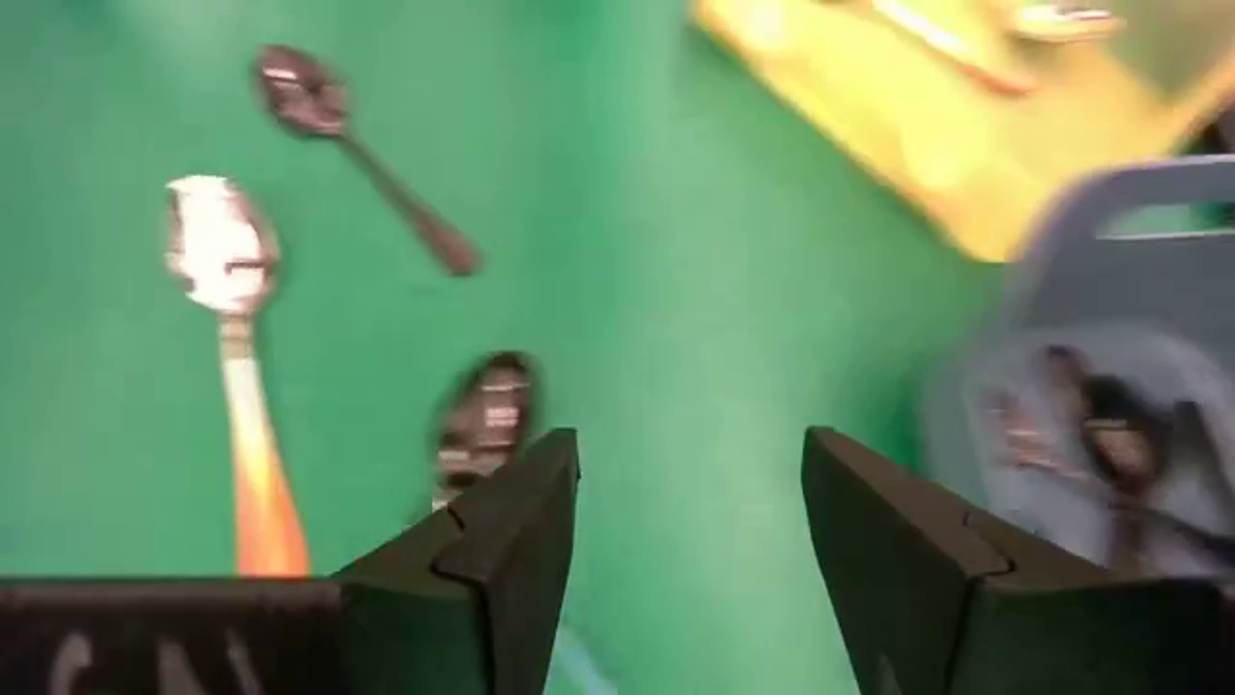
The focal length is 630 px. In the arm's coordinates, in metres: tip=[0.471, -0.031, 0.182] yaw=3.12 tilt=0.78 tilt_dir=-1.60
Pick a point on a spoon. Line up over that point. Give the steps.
Spoon: at (305, 99)
Where the gripper would land: (645, 563)
Error right in the picture ≈ -0.180 m
Error up in the picture ≈ 0.230 m
Picture right, in the arm's axes = (cos(yaw), sin(yaw)) = (cos(3.12), sin(3.12)) = (-1.000, 0.022)
Picture up, in the arm's axes = (-sin(yaw), cos(yaw)) = (-0.022, -1.000)
Move = error right × picture right + error up × picture up = -0.180 × (-1.000, 0.022) + 0.230 × (-0.022, -1.000) = (0.175, -0.234) m
New position = tip + move = (0.471, -0.031) + (0.175, -0.234) = (0.646, -0.265) m
Length of the move = √(0.175² + (-0.234)²) = 0.292 m
Lined up to begin with (within 0.02 m)? 0.292 ≥ 0.02, so no
